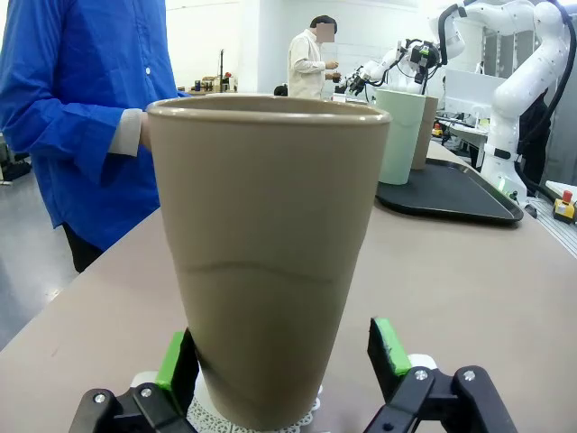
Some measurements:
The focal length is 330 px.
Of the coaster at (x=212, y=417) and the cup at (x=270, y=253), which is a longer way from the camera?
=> coaster
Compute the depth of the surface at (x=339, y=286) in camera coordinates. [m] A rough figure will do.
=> 0.12
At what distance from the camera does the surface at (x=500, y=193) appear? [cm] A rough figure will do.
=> 51
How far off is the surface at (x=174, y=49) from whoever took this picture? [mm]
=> 4379
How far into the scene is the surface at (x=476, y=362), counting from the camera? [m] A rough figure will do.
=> 0.19
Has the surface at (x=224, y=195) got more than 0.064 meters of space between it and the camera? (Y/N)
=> Y
